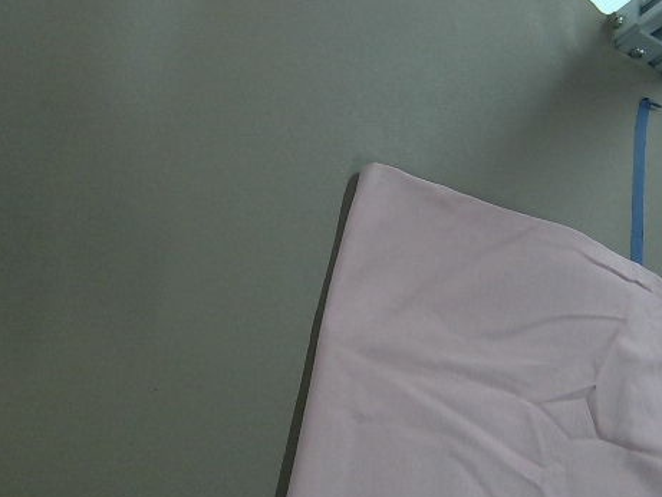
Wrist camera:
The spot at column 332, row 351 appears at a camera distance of 13 inches.
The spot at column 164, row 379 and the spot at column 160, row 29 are 7 inches apart.
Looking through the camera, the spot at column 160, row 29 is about 13 inches away.
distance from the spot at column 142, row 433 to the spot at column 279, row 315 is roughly 3 inches
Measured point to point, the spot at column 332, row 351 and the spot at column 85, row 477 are 5 inches apart.
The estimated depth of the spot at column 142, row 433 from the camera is 11 inches.
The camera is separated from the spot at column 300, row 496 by 12 inches.
